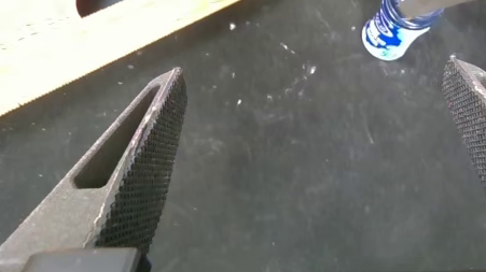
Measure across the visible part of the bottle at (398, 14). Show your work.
Actual size: about 4.5 cm
Edge pixels: (381, 1), (422, 33)
Size in pixels = sqrt((422 - 381)^2 + (33 - 1)^2) = 52 px
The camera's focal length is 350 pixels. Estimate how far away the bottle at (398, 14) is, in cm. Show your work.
Distance from the camera = focal length * actual size / size in pixels = 350 * 4.5 / 52 = 30.3 cm
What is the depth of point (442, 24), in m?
0.386
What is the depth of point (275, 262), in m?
0.277
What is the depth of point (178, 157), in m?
0.297
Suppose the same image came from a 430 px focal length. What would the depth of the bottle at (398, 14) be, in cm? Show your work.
Distance from the camera = focal length * actual size / size in pixels = 430 * 4.5 / 52 = 37.2 cm
